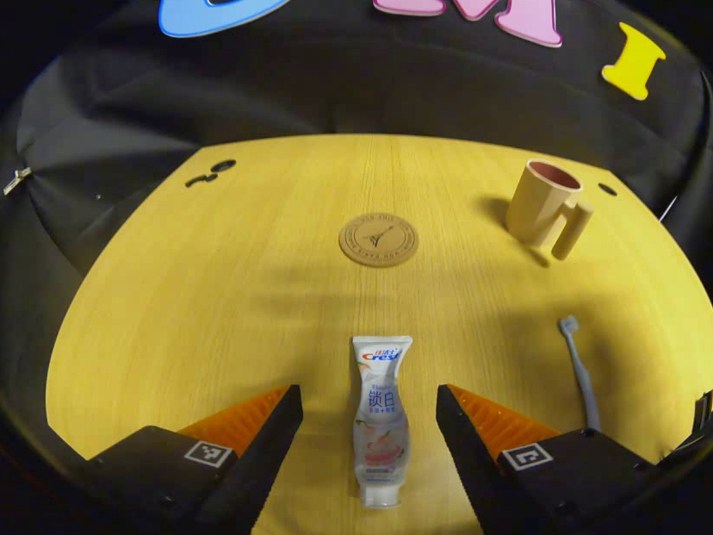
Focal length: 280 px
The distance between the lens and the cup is 10.6 inches.
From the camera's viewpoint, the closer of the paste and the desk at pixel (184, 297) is the paste.
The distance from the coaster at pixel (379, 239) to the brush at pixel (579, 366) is 10.6 inches.
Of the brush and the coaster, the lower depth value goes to the brush.
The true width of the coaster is 3.5 inches.
